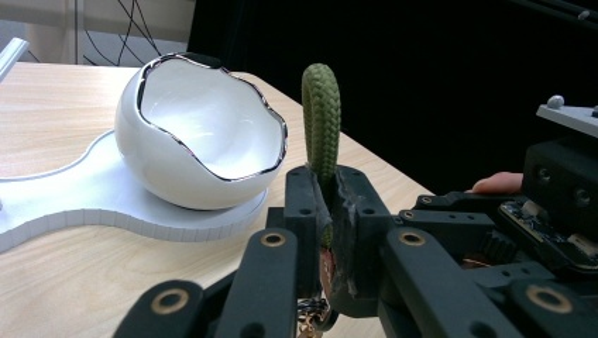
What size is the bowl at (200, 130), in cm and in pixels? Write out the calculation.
Real size ≈ 12.3 cm
Edge pixels: (127, 85), (268, 185)
Apparent size = √((268 - 127)² + (185 - 85)²) = 173 px
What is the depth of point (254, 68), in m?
1.383
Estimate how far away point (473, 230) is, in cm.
15.2
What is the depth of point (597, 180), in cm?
12.3
